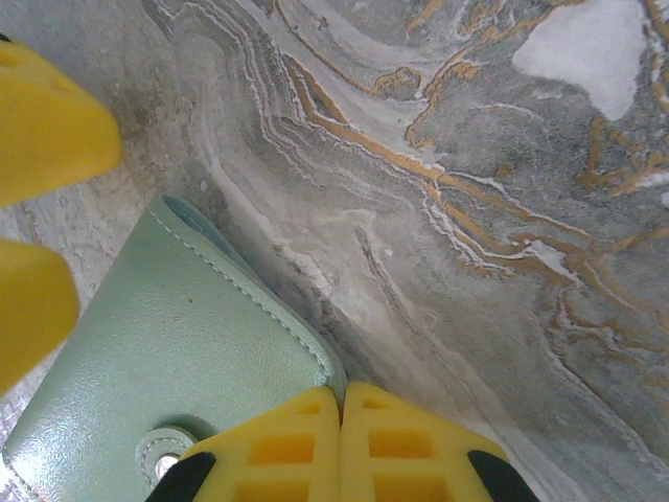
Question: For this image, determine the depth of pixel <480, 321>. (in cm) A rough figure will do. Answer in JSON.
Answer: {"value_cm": 8}

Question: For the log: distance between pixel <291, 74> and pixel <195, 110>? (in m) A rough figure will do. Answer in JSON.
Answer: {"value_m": 0.03}

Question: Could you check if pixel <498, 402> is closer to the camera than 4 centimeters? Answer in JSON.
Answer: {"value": false}

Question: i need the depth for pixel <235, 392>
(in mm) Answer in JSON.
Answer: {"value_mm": 99}

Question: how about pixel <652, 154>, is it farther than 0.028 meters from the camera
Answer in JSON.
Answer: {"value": true}

